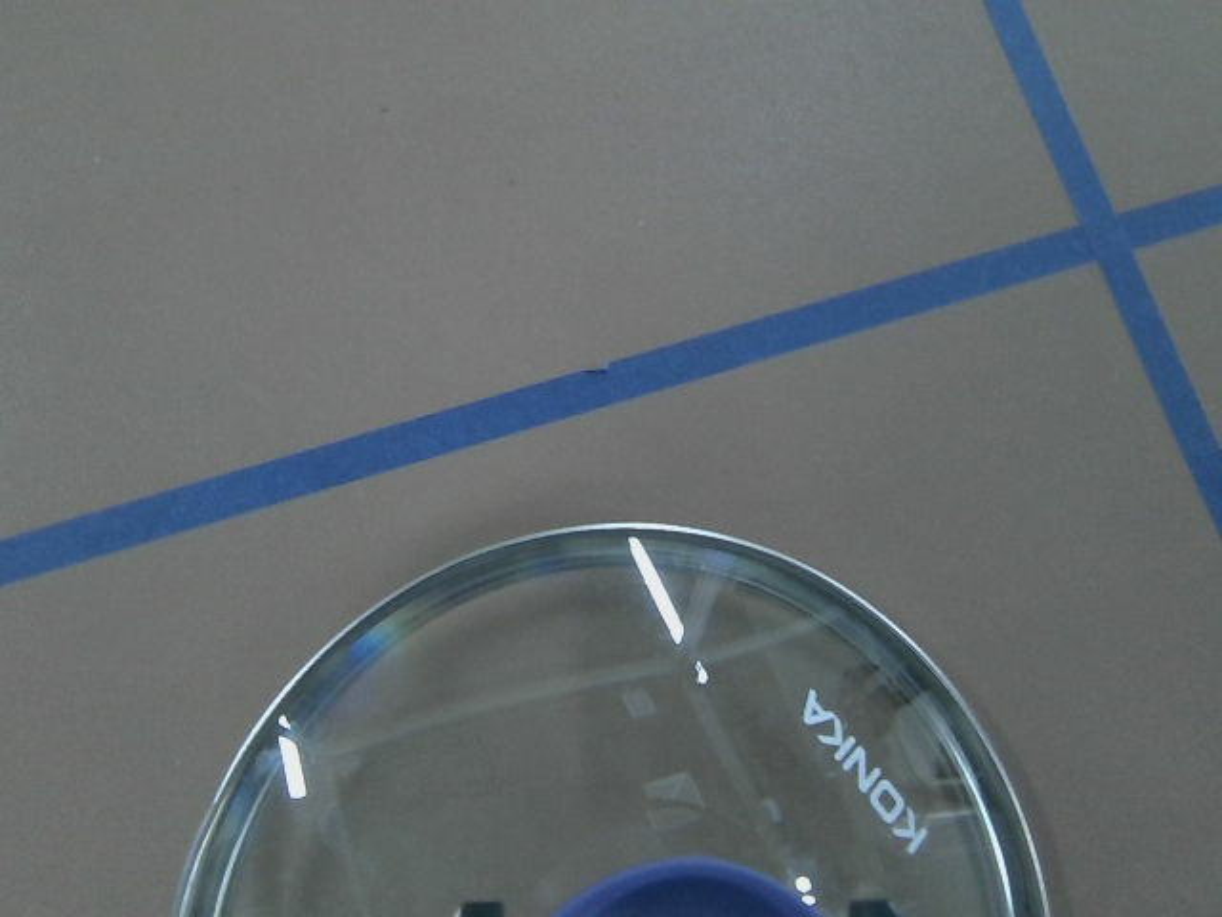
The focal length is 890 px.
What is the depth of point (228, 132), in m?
0.217
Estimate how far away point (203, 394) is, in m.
0.205
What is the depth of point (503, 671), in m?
0.197
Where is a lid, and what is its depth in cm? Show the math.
Pixel: (631, 726)
Opposite edges: (260, 720), (978, 720)
Apparent size = 978 − 260 = 718 px
Actual size ≈ 15.9 cm
Depth = focal length × actual size / apparent size = 890 × 15.9 / 718 = 19.7 cm
